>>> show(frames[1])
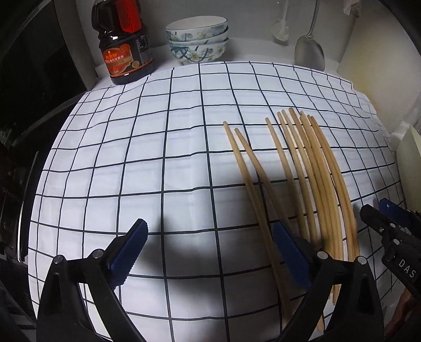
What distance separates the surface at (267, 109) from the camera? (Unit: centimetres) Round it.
approx. 20 cm

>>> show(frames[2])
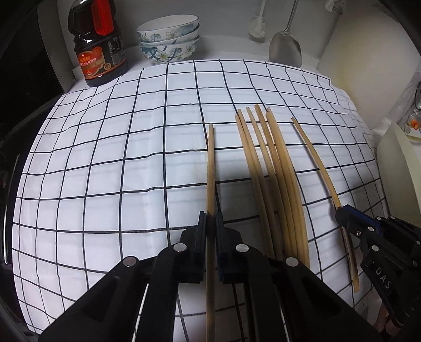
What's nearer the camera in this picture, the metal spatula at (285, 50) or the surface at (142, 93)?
the surface at (142, 93)

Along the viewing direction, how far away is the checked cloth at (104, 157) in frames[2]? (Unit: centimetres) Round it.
approx. 16 cm

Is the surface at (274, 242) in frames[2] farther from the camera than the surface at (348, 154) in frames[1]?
no

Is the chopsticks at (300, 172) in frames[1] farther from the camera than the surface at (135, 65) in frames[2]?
no

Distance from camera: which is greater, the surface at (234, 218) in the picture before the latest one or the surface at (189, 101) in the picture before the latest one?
the surface at (189, 101) in the picture before the latest one

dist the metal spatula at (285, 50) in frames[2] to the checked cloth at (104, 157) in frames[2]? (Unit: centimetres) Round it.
approx. 40 cm

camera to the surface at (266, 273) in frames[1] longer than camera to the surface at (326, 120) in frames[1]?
no

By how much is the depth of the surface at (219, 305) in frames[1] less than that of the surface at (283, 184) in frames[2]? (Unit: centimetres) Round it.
6 cm

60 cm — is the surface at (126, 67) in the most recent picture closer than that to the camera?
yes

